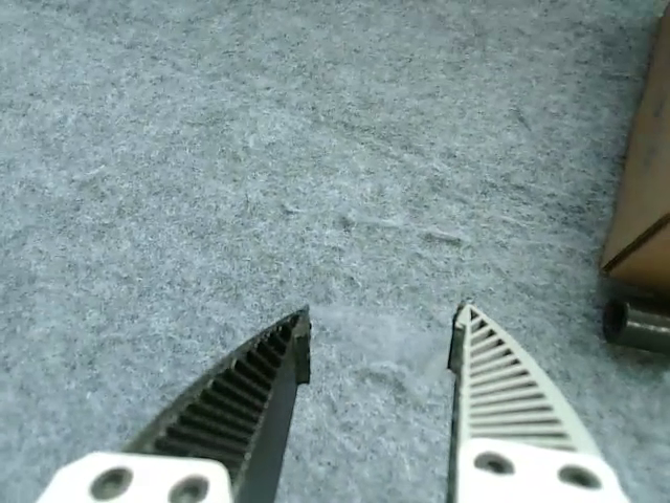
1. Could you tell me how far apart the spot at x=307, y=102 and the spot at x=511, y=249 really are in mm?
117 mm
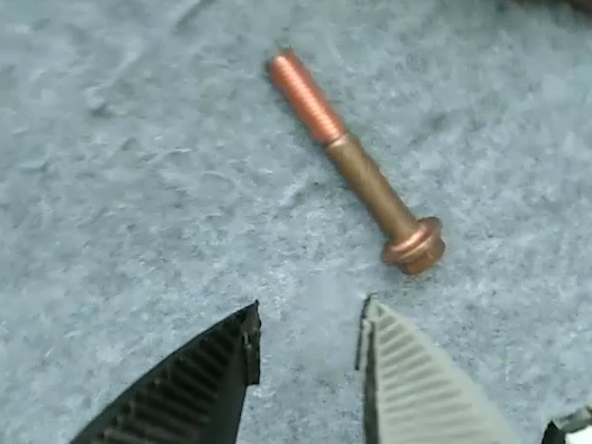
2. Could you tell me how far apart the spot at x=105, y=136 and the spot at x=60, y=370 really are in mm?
90 mm
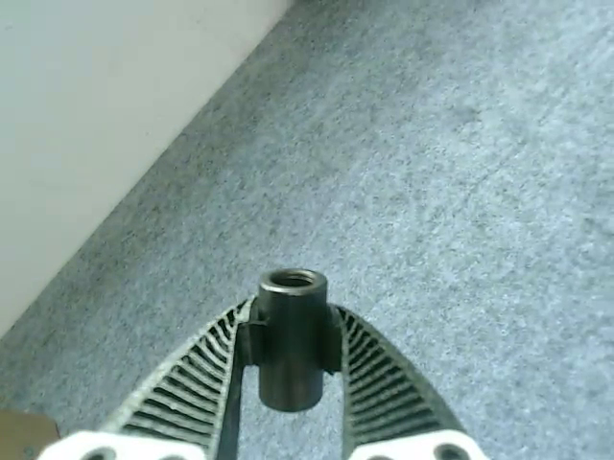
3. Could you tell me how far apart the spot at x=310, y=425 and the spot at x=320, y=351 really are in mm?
114 mm
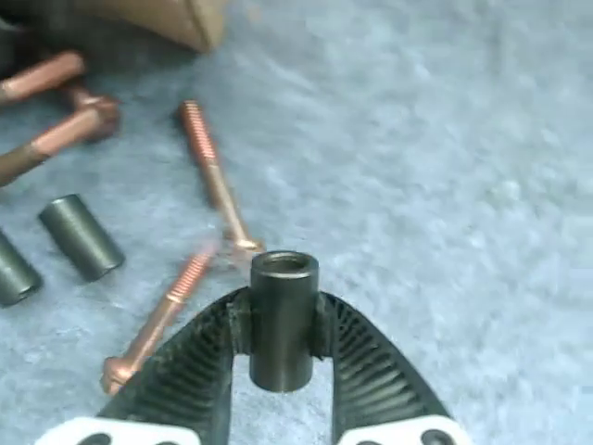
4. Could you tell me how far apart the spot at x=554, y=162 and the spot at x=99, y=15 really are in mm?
207 mm
